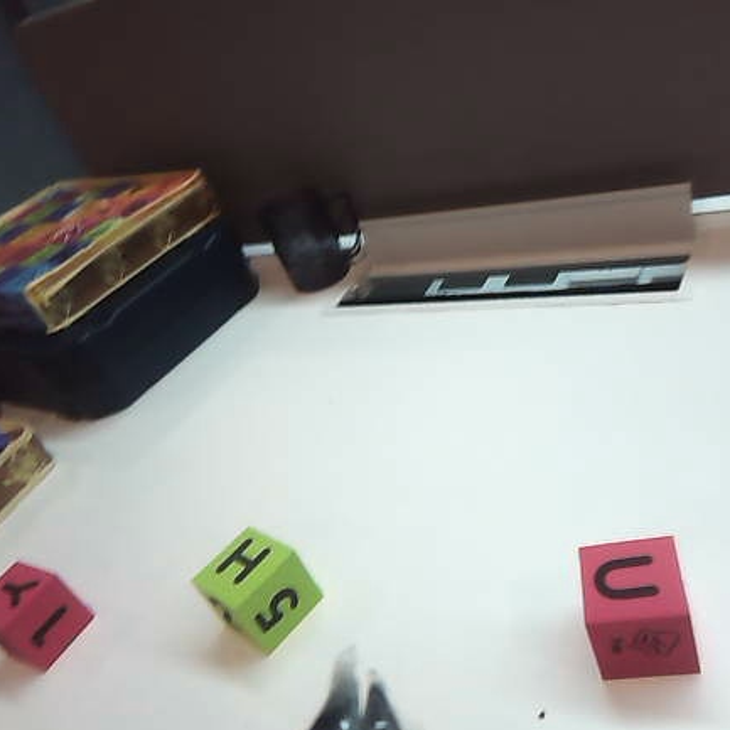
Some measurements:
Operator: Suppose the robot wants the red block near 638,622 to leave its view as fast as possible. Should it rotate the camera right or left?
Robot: left
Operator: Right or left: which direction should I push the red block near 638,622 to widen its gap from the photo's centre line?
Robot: right
